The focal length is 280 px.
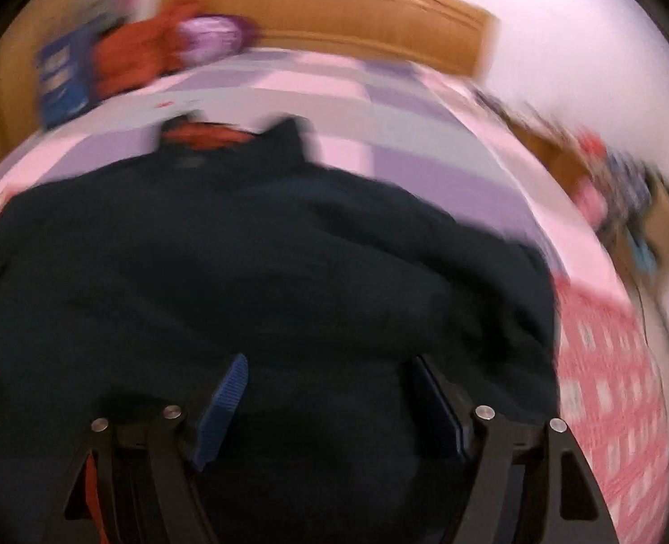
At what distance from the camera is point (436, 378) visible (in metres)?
0.088

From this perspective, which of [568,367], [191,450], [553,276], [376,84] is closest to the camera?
[191,450]

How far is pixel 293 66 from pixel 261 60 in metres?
0.207

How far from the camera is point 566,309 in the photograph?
26.2 centimetres

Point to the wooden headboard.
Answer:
[341,25]

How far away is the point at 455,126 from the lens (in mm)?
670

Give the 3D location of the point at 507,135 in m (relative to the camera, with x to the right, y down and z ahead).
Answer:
(0.670, -0.541, 0.832)

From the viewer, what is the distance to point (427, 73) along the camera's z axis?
1.185m

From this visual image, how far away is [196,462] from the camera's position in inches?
2.01

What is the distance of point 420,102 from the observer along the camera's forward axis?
0.782 metres

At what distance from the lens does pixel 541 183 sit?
0.576 meters

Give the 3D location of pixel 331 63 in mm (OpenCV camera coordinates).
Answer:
(-18, -990, 1041)

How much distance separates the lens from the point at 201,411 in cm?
6.6

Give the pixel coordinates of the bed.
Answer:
[580,239]

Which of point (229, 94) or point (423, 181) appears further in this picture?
point (229, 94)

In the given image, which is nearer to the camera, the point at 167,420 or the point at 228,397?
the point at 167,420

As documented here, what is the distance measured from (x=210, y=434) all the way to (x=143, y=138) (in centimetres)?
52.8

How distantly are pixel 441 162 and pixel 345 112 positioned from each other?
237 mm

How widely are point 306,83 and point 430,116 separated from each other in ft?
1.239
